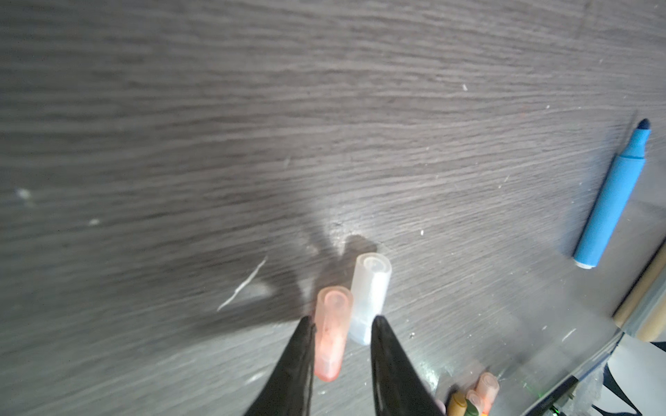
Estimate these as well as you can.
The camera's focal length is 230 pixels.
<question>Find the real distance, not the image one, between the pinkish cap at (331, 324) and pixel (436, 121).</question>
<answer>about 88 millimetres</answer>
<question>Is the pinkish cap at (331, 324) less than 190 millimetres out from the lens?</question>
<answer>yes</answer>
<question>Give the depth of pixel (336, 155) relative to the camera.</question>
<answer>about 82 millimetres</answer>
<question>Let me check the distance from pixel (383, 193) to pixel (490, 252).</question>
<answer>about 102 millimetres</answer>
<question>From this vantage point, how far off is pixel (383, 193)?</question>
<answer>about 97 millimetres</answer>
